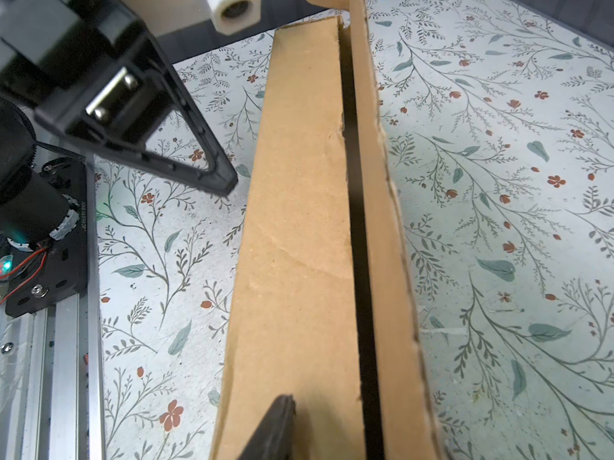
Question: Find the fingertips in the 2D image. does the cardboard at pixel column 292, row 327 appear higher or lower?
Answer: Higher

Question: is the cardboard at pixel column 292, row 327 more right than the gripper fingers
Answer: No

